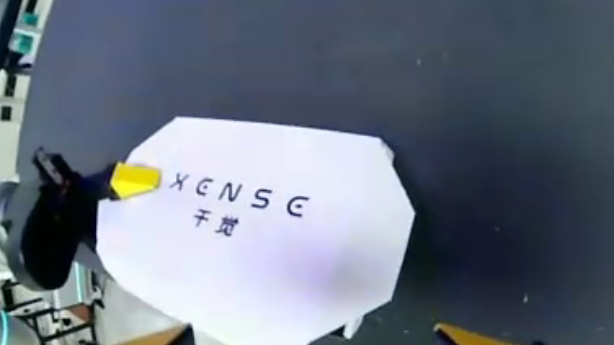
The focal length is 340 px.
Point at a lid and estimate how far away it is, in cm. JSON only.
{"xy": [252, 232], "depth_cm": 22.7}
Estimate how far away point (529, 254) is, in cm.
22.5
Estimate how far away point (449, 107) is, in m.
0.25
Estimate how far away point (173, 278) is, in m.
0.22
